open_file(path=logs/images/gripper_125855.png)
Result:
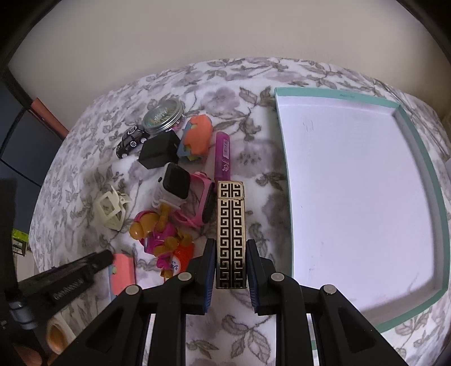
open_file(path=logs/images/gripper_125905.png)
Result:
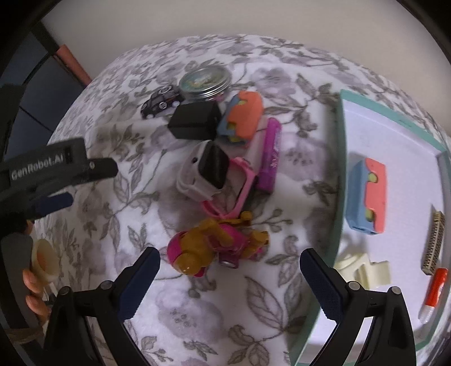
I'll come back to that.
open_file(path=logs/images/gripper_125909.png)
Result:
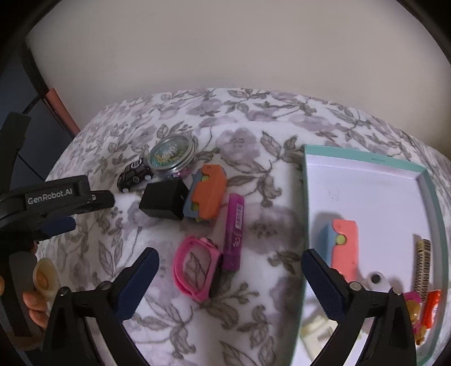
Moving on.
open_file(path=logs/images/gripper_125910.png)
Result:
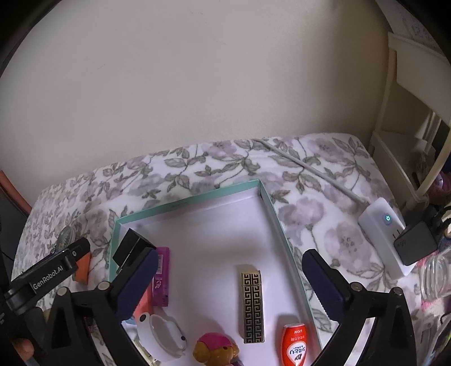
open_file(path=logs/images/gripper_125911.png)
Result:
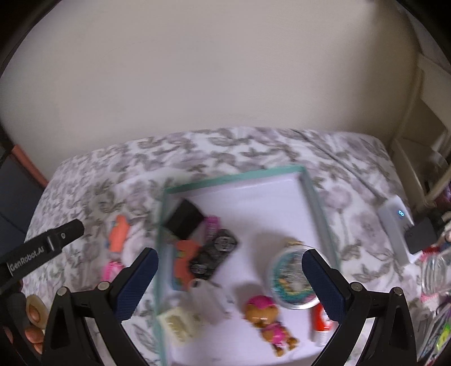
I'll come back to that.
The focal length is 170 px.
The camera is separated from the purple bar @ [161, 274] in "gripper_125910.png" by 7.4 in.
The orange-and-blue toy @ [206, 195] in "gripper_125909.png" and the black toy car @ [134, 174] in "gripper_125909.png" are 5.0 in apart.
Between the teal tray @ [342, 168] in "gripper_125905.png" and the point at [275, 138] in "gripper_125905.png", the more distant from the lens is the point at [275, 138] in "gripper_125905.png".
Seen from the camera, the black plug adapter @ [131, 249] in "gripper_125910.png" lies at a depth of 7.2 in.
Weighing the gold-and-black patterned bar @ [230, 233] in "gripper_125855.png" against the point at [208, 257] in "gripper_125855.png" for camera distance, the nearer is the point at [208, 257] in "gripper_125855.png".
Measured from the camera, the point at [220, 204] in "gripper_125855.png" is 4.9 in away.
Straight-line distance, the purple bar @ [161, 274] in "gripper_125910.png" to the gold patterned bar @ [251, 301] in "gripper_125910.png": 4.5 in.
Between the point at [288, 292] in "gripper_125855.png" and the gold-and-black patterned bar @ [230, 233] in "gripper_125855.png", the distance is 2.3 in.
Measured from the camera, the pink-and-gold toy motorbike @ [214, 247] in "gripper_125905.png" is 4.8 in away.
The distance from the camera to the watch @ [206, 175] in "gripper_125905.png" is 5.1 in.
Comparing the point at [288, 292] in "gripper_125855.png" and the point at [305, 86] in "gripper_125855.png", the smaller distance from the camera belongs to the point at [288, 292] in "gripper_125855.png".
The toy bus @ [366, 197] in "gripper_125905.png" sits 4.6 in from the camera.
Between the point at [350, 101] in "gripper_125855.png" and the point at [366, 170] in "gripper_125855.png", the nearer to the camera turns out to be the point at [366, 170] in "gripper_125855.png".
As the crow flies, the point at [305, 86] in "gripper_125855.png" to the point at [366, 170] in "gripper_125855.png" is 6.8 in.
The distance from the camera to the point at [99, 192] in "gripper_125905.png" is 7.9 in.
